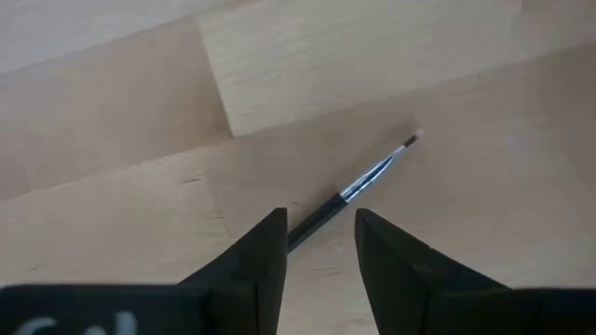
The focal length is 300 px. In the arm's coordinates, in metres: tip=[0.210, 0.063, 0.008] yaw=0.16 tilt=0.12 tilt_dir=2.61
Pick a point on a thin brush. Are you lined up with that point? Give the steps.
Thin brush: pixel (358, 186)
Spot straight below the gripper: (326, 209)
Error right in the picture: about 0.012 m
Error up in the picture: about 0.008 m
Picture right, in the arm's axes = (cos(yaw), sin(yaw)) = (cos(0.16), sin(0.16)) = (0.987, 0.159)
Picture up, in the arm's axes = (-sin(yaw), cos(yaw)) = (-0.159, 0.987)
Move = error right * picture right + error up * picture up = 0.012 * (0.987, 0.159) + 0.008 * (-0.159, 0.987) = (0.011, 0.010) m
Target = tip + move = (0.210, 0.063) + (0.011, 0.010) = (0.221, 0.073) m
Distance to move = sqrt(0.011^2 + 0.010^2) = 0.015 m
Lined up (within 0.02 m)? 0.015 < 0.02, so yes
